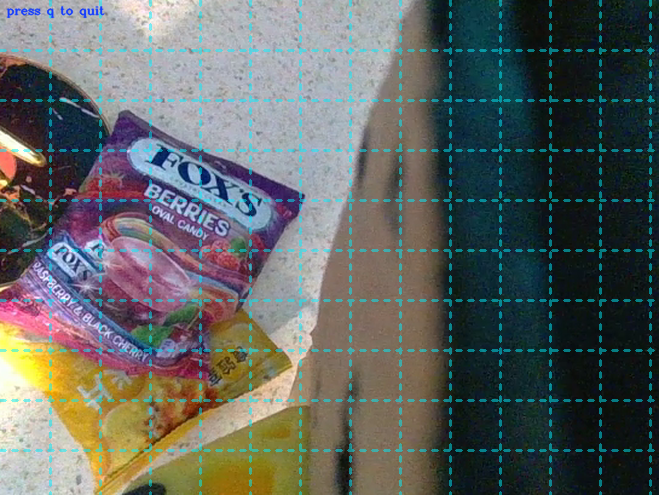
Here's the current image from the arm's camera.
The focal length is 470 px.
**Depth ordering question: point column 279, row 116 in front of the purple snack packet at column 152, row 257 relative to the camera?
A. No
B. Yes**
A. No

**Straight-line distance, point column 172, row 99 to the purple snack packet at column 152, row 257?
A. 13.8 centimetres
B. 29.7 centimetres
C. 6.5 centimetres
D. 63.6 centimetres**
A. 13.8 centimetres

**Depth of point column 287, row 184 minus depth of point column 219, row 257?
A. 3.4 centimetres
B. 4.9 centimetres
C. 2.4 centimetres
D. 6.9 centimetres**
D. 6.9 centimetres

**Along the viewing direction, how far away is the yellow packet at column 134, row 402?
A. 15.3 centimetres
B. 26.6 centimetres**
B. 26.6 centimetres

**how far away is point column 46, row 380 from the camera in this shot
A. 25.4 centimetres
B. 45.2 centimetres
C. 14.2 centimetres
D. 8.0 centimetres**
A. 25.4 centimetres

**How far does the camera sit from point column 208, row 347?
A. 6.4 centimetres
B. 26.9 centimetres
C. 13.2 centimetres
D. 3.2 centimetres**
B. 26.9 centimetres

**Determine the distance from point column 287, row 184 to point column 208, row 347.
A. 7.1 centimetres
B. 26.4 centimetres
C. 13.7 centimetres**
C. 13.7 centimetres

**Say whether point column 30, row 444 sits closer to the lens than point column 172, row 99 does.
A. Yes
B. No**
A. Yes

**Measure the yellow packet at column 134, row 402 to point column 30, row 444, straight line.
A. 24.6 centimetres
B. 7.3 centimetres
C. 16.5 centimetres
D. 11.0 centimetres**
B. 7.3 centimetres

